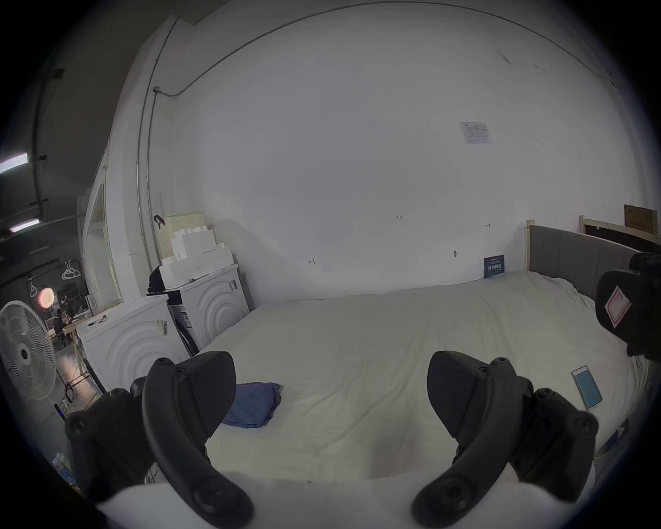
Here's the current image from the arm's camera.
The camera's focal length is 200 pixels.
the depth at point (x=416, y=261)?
Looks like 119.8 centimetres.

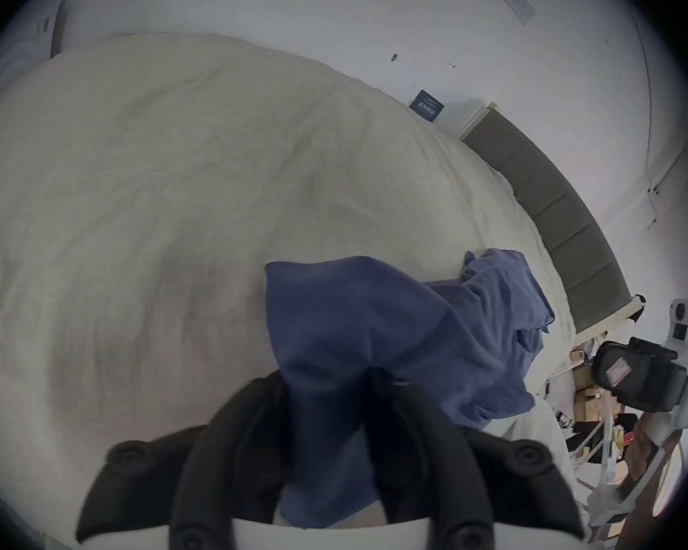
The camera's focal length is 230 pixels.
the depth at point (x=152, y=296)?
Looks like 8.7 centimetres.

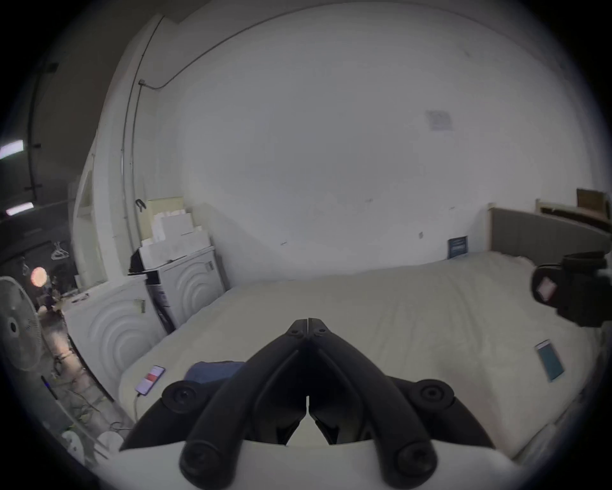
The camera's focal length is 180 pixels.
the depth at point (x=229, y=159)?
Looks like 131.0 centimetres.

